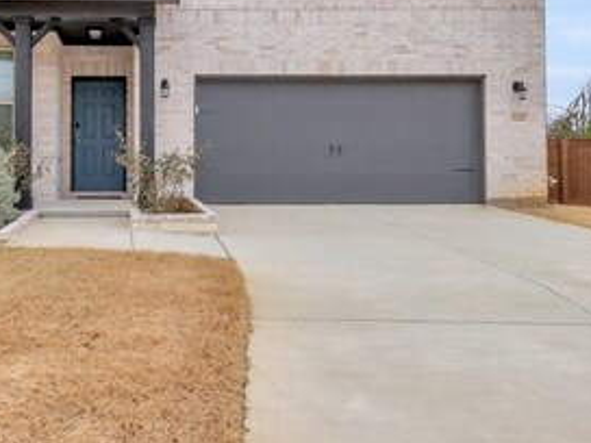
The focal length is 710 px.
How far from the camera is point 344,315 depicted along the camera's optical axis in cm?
573

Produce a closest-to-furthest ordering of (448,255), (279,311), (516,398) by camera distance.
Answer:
(516,398), (279,311), (448,255)

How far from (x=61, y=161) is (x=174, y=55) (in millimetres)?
2907

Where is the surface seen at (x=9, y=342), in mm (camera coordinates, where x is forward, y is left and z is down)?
(4374, 1839, 785)

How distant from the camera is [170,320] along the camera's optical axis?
5.03m

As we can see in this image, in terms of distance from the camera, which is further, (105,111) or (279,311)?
(105,111)

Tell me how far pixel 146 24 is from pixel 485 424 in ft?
28.2

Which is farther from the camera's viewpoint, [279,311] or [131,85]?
[131,85]

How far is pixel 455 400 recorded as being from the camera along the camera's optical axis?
4.22m

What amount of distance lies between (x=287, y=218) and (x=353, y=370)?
697cm

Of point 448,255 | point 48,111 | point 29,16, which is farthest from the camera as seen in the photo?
point 48,111

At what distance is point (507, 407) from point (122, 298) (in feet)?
9.22

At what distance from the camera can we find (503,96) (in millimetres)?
13855

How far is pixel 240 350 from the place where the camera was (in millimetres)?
4614

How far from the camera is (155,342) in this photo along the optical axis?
4.53 meters

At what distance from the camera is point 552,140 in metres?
17.0

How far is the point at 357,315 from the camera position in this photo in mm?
5750

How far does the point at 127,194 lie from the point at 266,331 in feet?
28.7

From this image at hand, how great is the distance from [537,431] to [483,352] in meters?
1.21

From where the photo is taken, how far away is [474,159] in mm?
14080

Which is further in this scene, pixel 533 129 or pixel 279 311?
pixel 533 129

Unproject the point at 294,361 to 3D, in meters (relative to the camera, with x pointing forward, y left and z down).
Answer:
(4.61, 0.04, 0.86)

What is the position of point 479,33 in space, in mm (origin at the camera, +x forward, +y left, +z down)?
(13665, -3275, -3503)
